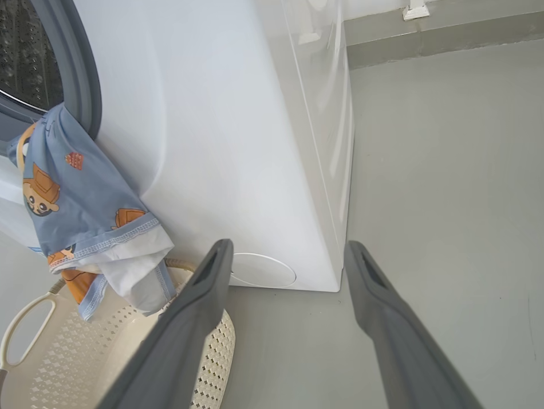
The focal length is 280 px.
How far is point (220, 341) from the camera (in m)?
0.343
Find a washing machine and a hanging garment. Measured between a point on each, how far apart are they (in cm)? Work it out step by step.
Washing machine: at (211, 139), depth ≈ 21.7 cm
Hanging garment: at (74, 202), depth ≈ 28.0 cm
Offset across the image ≈ 16.5 cm
Depth offset = 28.0 - 21.7 = 6.3 cm
Total distance = √(offset across the image² + depth offset²) = √(16.5² + 6.3²) = 17.7 cm
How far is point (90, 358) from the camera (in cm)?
42.9
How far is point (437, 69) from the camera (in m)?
0.688
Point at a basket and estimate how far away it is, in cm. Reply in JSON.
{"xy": [222, 339], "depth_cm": 35.0}
